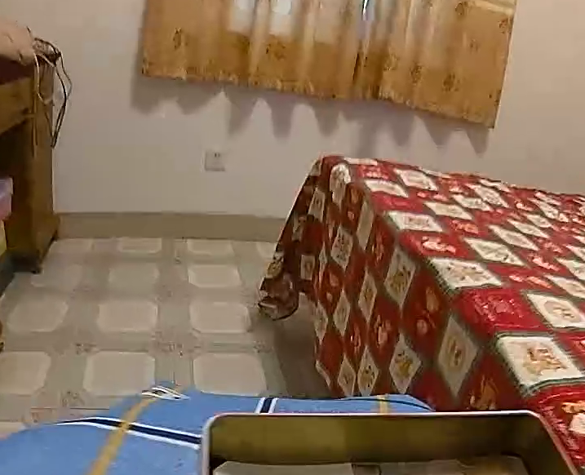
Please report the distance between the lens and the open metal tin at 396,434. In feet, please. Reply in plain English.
The open metal tin at 396,434 appears at a camera distance of 0.9 ft.
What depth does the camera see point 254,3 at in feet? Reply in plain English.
The camera sees point 254,3 at a depth of 5.9 ft.
